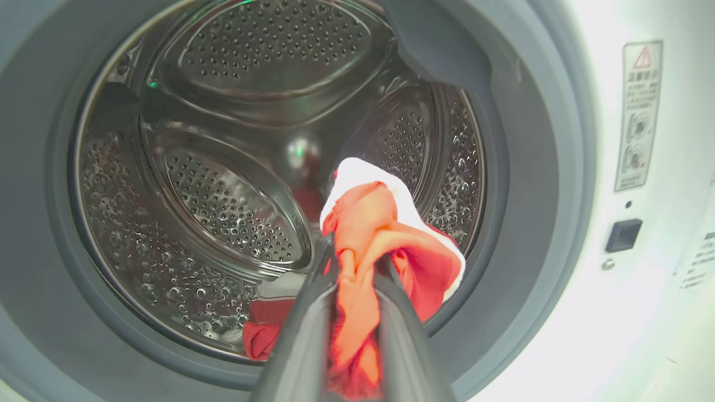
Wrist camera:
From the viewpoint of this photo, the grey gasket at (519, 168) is 13.6 cm away.
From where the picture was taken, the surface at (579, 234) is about 13.2 cm away.
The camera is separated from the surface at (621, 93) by 11.1 cm.
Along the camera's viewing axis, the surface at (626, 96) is 11.2 cm out.
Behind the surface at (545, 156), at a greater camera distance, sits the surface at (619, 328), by 4.7 cm.
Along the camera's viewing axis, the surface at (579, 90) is 10.4 cm out.
